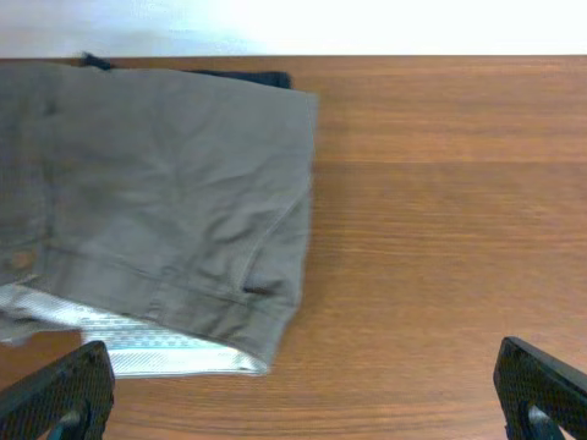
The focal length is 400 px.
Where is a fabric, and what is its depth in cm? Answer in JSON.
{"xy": [147, 163], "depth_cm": 34.4}
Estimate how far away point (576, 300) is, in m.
0.385
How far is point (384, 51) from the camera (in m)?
0.482
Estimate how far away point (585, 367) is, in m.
0.364
